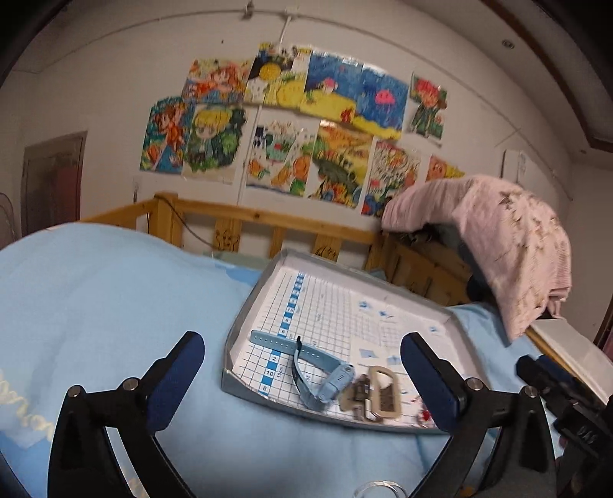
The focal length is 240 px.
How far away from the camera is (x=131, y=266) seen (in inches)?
8.59

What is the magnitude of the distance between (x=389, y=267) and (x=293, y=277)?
81.9 centimetres

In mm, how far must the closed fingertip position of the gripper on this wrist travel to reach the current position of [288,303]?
182

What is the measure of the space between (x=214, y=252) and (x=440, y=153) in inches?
48.69

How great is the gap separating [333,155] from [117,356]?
103.6 centimetres

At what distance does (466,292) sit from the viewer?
55.7cm

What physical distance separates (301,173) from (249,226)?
1.069 feet

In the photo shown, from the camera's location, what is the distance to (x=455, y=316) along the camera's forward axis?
14.81 inches

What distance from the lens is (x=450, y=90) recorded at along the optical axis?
0.839m

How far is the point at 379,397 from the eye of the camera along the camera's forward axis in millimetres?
199

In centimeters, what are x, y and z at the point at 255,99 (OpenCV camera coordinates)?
(-20.8, -73.2, 82.4)

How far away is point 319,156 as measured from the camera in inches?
37.60

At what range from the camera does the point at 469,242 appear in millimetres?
497

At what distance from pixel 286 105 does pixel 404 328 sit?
38.42 inches

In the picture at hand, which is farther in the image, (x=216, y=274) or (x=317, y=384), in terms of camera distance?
(x=216, y=274)

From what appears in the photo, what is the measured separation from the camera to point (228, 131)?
0.869 meters

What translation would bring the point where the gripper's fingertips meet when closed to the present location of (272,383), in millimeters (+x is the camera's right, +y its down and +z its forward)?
(-29, 78, 78)

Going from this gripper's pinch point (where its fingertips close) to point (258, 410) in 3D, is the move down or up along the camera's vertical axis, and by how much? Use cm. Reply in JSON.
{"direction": "down", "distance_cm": 9.6}

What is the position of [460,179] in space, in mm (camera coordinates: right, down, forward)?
(478, -266, 565)

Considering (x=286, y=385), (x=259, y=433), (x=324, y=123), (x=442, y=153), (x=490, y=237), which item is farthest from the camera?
(x=442, y=153)

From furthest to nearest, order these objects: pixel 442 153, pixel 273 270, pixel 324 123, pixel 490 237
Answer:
pixel 442 153, pixel 324 123, pixel 490 237, pixel 273 270

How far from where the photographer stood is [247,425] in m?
0.168

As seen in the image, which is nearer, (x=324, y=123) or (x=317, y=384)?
(x=317, y=384)

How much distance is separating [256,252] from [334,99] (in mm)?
794

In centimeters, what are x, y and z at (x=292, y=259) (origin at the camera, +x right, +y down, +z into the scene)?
(-1.8, -1.2, 38.5)

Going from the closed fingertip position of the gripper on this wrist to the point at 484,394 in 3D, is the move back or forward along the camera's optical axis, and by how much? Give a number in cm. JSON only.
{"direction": "back", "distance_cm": 7.8}

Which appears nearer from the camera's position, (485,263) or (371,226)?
(485,263)
